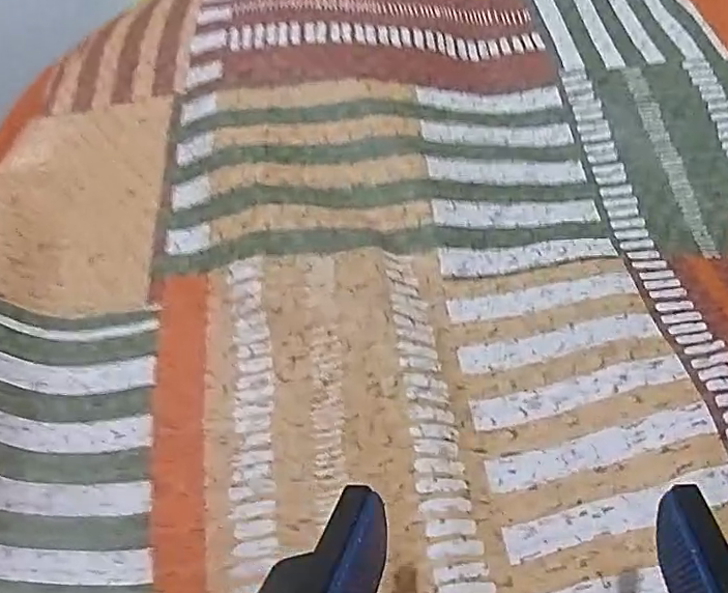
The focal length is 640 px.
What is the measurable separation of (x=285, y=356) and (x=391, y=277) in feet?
0.168

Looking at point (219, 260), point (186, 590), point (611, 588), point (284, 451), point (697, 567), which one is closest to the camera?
point (697, 567)

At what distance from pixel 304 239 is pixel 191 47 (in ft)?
0.493

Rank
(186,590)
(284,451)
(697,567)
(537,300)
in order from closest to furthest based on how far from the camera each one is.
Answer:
(697,567), (186,590), (284,451), (537,300)

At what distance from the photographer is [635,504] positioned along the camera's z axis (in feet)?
0.551

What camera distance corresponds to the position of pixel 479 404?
0.676ft

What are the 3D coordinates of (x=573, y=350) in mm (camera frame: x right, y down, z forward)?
(73, 19, 215)

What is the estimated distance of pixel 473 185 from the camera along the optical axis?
27.8 cm

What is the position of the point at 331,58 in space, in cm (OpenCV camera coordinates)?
(-2.1, -12.1, 31.4)

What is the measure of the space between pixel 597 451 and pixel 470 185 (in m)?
0.138

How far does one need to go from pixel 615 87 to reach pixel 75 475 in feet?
1.009

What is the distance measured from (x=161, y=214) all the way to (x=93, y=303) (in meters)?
0.050

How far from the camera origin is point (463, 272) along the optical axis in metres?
0.250

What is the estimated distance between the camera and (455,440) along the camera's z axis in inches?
7.75

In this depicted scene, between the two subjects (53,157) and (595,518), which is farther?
(53,157)

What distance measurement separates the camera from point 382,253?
0.829ft

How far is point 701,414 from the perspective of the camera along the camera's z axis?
18.3 centimetres

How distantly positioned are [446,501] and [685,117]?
232mm

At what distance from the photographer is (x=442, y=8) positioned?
0.355 meters

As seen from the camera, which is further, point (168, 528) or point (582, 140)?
point (582, 140)

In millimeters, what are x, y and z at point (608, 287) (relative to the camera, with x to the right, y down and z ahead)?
(94, -4, 234)

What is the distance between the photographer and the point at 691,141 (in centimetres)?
28.0

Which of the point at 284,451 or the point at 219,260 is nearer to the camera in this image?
the point at 284,451
